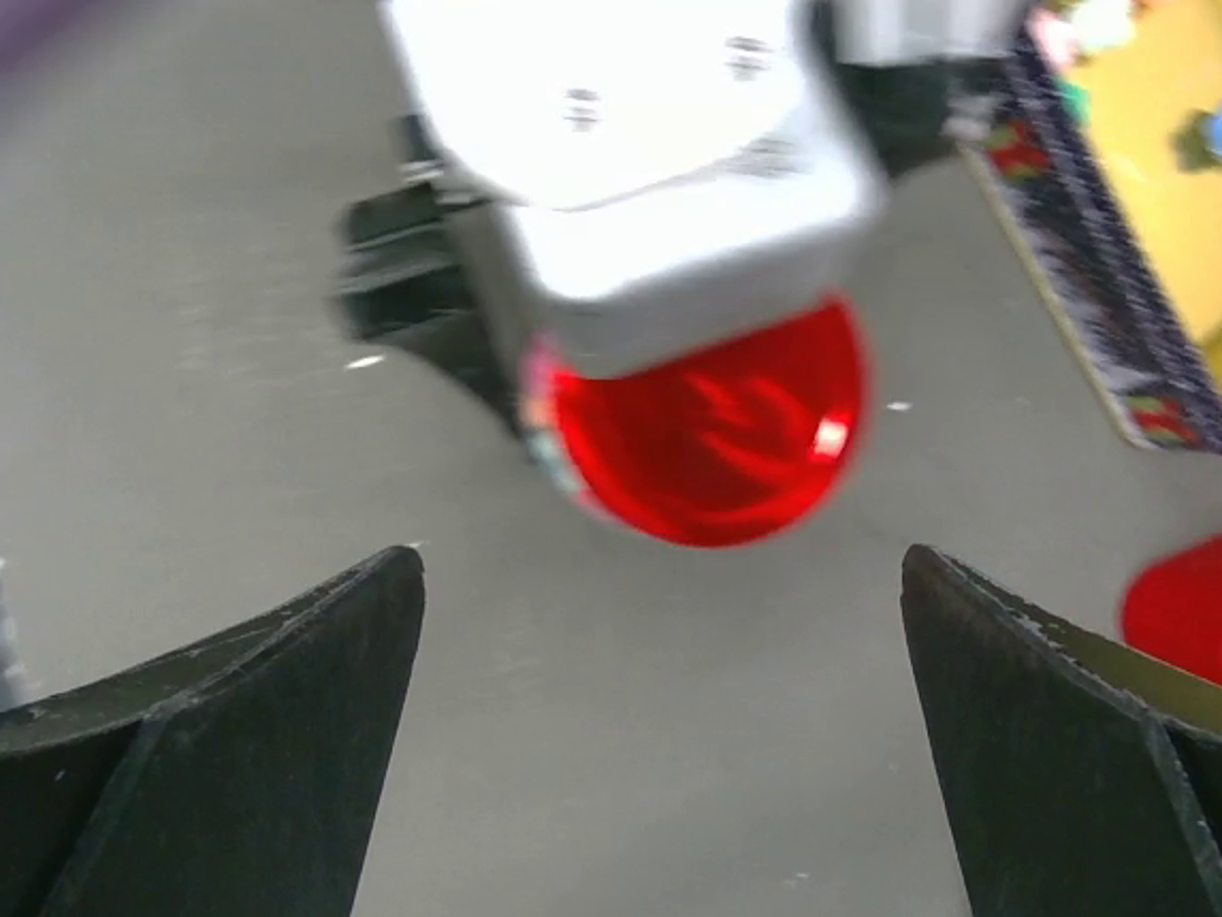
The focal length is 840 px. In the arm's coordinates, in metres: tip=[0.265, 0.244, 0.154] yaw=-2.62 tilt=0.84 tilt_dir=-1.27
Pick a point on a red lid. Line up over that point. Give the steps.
Red lid: at (709, 448)
Going straight down, the gripper lands at: (642, 552)
Error right in the image ~ 0.013 m
Error up in the image ~ 0.020 m
Image right, in the arm's axes = (cos(yaw), sin(yaw)) = (cos(-2.62), sin(-2.62)) = (-0.867, -0.498)
Image up, in the arm's axes = (-sin(yaw), cos(yaw)) = (0.498, -0.867)
Move = error right * image right + error up * image up = 0.013 * (-0.867, -0.498) + 0.020 * (0.498, -0.867) = (-0.001, -0.024) m
Goal = tip + move = (0.265, 0.244) + (-0.001, -0.024) = (0.264, 0.220) m
Distance to move = sqrt((-0.001)**2 + (-0.024)**2) = 0.024 m
Lined up already (within 0.02 m)? 0.024 >= 0.02, so no
